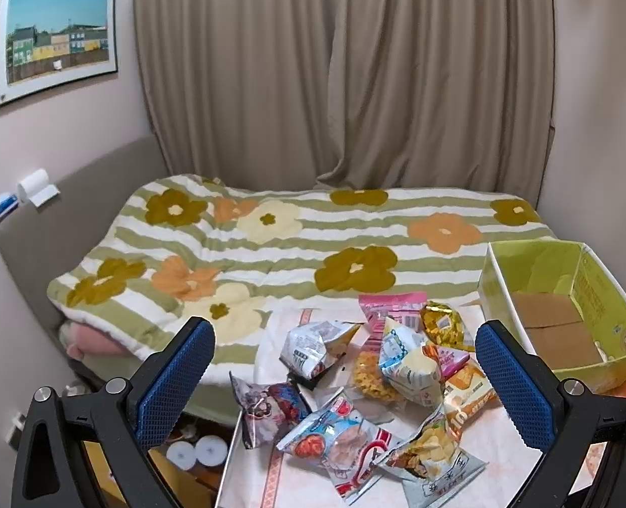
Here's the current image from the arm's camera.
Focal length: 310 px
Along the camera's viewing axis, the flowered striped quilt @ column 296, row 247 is 116.0 cm out.
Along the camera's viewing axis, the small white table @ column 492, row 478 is 28.1 cm out.
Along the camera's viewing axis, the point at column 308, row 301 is 89.0 cm out.
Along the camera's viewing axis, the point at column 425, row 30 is 110.0 cm out.
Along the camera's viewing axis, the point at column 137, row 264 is 98.4 cm out.
